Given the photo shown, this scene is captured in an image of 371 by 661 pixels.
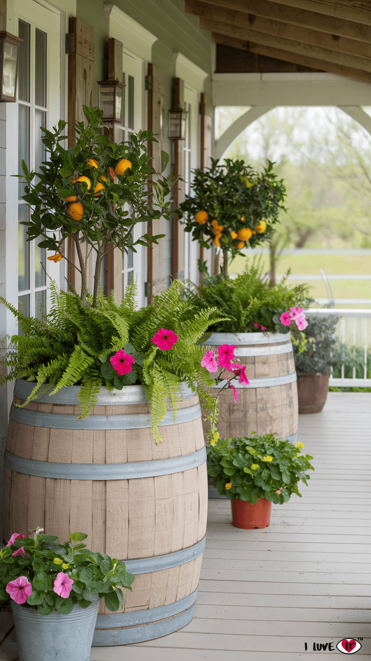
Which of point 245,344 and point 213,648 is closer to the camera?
point 213,648

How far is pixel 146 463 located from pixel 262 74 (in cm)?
1059

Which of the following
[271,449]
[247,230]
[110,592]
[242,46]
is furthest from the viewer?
[242,46]

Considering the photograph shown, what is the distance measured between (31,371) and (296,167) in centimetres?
3443

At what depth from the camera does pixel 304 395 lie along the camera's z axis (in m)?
11.8

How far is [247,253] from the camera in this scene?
129 ft

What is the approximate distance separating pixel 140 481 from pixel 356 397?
9.24 meters

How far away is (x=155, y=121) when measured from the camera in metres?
9.69

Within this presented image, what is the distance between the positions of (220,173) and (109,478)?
5.57 m

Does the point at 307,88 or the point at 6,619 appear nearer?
the point at 6,619

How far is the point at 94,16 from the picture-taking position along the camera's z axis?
7355 millimetres

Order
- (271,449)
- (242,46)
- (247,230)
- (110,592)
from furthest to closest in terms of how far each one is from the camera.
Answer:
(242,46) → (247,230) → (271,449) → (110,592)

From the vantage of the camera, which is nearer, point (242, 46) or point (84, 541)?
point (84, 541)

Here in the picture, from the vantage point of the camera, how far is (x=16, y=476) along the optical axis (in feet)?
14.5

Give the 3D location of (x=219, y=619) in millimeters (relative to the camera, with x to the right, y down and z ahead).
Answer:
(119, 1010, 4934)

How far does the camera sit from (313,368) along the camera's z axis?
11711mm

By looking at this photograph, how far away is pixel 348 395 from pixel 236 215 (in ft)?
15.3

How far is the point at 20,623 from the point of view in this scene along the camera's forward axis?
4.12 m

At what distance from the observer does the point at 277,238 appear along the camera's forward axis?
3300 cm

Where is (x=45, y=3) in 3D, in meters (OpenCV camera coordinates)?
(-0.61, -1.43, 6.18)

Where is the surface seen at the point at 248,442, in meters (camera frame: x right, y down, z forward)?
(0.30, 0.52, 6.62)

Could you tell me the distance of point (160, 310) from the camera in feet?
15.5

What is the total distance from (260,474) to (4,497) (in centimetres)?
190
